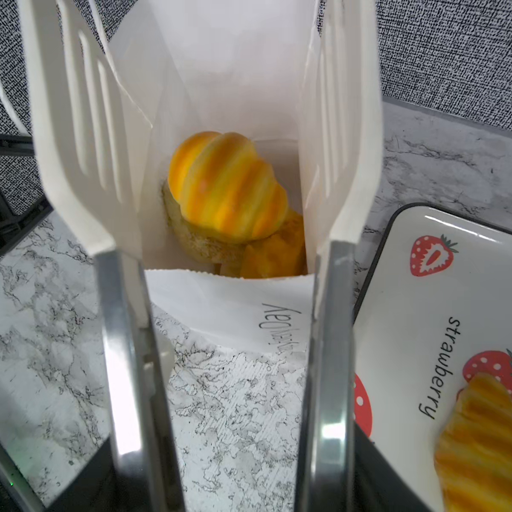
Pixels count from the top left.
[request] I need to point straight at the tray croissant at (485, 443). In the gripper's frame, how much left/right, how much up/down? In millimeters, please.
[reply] Move the gripper 219 mm to the right and 172 mm down.
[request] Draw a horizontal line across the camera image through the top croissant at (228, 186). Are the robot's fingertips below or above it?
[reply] The robot's fingertips appear below the top croissant at (228, 186) in the camera image.
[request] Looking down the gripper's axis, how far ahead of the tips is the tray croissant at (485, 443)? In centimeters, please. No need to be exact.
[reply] Approx. 9 cm.
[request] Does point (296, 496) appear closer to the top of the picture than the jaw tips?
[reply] No.
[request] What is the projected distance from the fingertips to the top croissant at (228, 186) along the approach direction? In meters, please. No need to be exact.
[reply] Still 0.11 m.
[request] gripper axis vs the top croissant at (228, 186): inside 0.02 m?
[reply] No.
